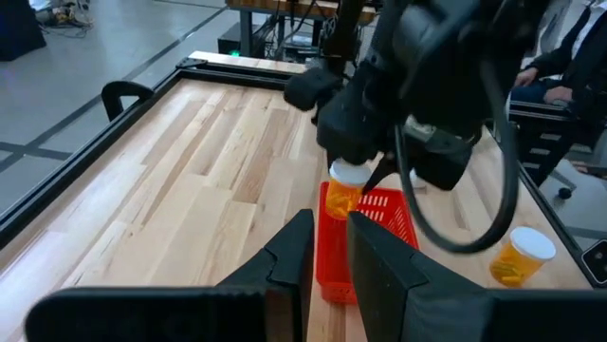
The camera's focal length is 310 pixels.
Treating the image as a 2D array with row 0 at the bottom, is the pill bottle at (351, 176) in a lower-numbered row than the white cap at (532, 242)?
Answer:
no
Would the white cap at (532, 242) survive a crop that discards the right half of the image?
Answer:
no
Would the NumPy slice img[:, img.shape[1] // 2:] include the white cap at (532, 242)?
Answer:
yes
